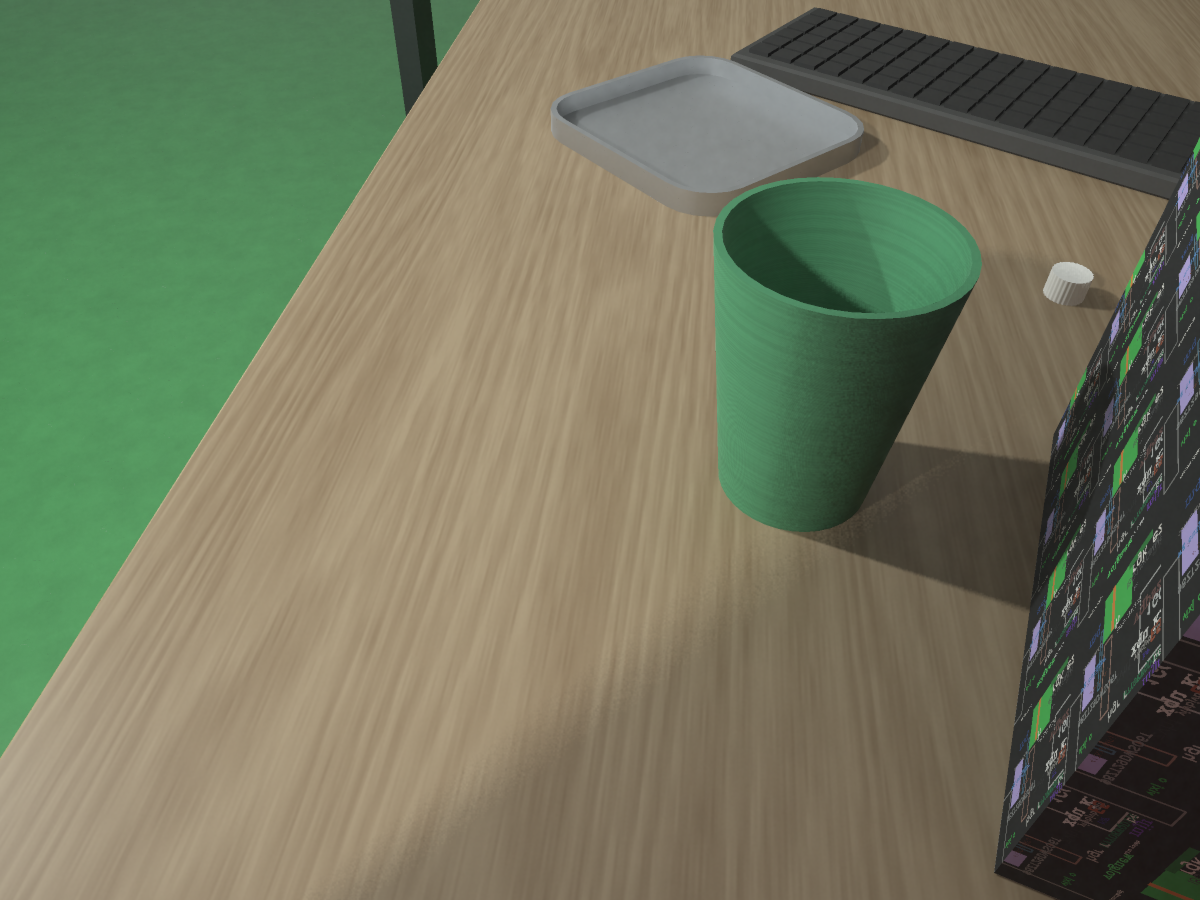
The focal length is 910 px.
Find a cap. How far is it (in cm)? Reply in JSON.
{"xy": [1068, 283], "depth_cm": 46.8}
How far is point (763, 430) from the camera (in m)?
0.326
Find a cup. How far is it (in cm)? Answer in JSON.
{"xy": [820, 365], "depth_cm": 29.2}
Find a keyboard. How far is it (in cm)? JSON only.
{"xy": [986, 98], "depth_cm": 61.9}
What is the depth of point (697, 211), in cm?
53.5
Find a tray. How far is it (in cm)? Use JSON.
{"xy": [704, 131], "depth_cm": 61.0}
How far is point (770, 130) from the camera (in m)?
0.612
